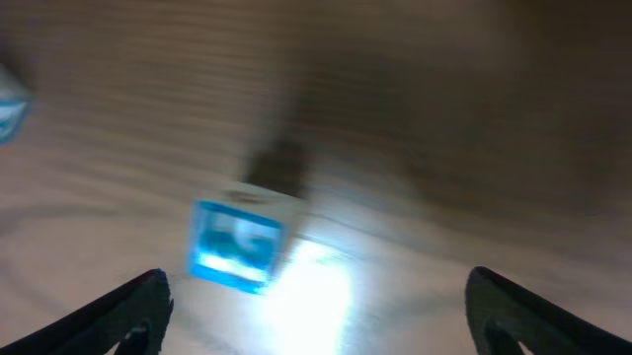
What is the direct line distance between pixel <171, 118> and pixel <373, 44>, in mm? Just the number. 91
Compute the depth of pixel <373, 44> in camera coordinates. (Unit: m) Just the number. 0.12
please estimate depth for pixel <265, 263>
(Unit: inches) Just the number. 4
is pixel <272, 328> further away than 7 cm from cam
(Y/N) Y
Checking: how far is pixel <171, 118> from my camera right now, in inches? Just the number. 6
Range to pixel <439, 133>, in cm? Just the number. 12
